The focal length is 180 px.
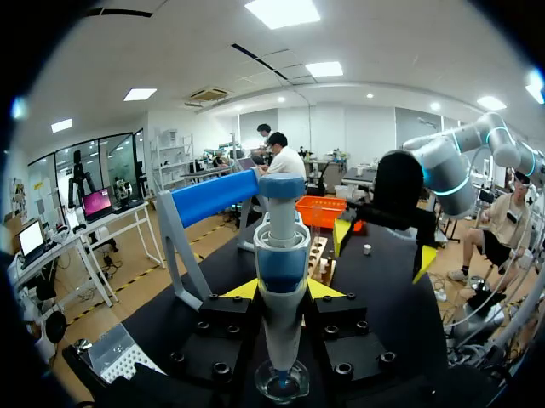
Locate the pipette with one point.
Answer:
(280, 280)

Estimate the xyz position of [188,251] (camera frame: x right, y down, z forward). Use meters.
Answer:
(-0.158, 0.066, 0.275)

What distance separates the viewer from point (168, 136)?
3.679 m

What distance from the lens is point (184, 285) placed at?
0.414 m

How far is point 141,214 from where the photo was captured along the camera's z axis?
10.759 feet

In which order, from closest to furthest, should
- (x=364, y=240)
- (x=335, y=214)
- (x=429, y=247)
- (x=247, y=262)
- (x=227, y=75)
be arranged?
(x=429, y=247)
(x=247, y=262)
(x=364, y=240)
(x=335, y=214)
(x=227, y=75)

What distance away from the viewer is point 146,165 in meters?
3.727

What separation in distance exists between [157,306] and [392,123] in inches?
228.78

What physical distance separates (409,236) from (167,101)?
16.304 feet

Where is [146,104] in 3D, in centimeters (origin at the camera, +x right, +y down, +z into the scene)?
(-314.9, -255.5, 276.8)

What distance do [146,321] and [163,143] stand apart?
4.852m

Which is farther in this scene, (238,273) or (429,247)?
(238,273)

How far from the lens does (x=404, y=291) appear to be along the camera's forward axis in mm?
348

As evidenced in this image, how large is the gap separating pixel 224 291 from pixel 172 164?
15.125 ft

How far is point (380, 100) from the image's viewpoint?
3.564 m

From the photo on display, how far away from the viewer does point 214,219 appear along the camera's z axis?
2921mm

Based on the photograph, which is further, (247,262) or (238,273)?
(247,262)

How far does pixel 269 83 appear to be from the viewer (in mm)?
3247
